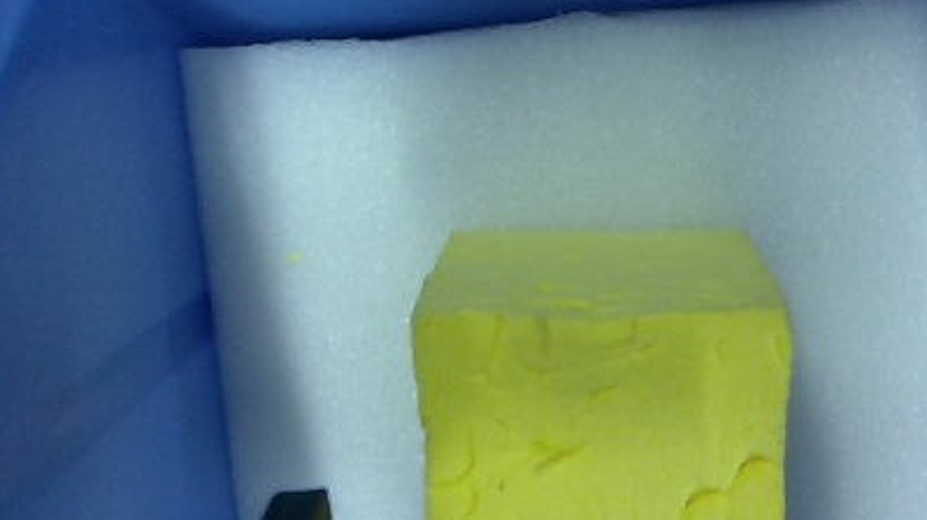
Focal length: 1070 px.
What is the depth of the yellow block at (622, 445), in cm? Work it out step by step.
Actual size ≈ 5.7 cm
Opposite edges: (424, 445), (784, 445)
Size in the image = 784 − 424 = 360 px
Distance from the camera = focal length × actual size ÷ size in the image = 1070 × 5.7 ÷ 360 = 16.9 cm
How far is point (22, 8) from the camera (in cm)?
17.3
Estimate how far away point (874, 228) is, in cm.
22.5
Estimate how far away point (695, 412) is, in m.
0.17
